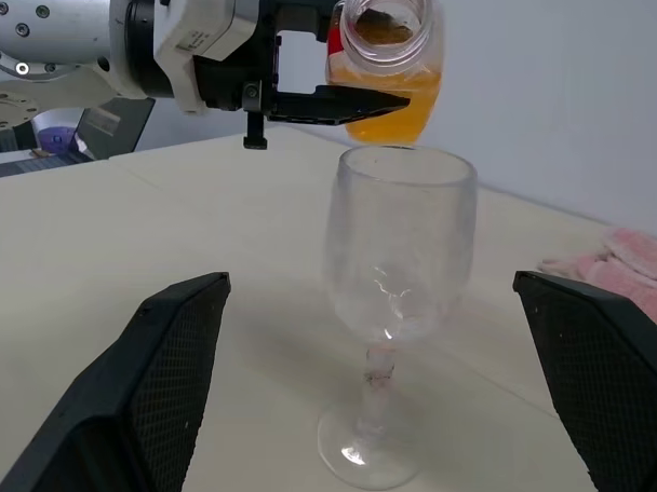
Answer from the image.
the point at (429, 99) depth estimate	8.2 inches
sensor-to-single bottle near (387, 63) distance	7.4 inches
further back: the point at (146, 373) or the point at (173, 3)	the point at (173, 3)
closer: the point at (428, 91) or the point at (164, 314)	the point at (164, 314)
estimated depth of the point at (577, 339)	3.0 inches
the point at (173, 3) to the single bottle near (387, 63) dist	3.5 inches
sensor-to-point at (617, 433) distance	2.6 inches
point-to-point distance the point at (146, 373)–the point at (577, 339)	2.9 inches
